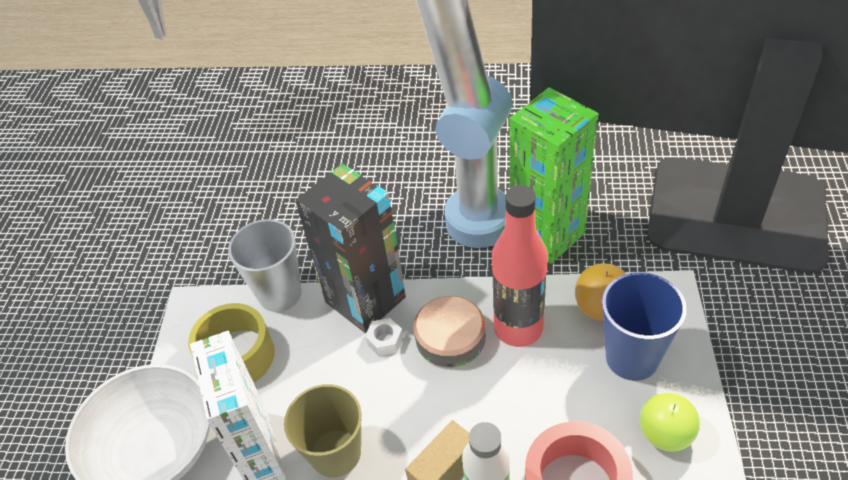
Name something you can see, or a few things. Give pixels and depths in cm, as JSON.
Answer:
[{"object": "box", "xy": [554, 165], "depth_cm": 89.7}]

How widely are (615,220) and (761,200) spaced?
0.598 ft

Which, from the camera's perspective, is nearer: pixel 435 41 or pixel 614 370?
pixel 435 41

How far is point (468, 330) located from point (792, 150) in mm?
560

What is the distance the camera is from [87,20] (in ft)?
9.129

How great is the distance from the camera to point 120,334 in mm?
1012

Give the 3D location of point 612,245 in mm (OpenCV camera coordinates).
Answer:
(247, 7, 1041)

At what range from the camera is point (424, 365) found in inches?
37.12

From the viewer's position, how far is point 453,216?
3.442 ft

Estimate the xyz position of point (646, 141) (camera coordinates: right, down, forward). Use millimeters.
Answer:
(325, -144, 1161)

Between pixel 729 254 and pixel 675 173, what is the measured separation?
0.152 meters

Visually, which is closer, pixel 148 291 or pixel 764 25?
pixel 764 25

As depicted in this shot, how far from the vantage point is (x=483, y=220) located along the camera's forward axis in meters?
1.039

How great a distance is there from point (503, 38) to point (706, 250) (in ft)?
5.407

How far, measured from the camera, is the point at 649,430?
2.710ft

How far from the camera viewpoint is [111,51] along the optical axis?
264.9 cm

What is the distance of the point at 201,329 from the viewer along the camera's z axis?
953 millimetres

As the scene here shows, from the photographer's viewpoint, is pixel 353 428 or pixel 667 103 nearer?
pixel 353 428
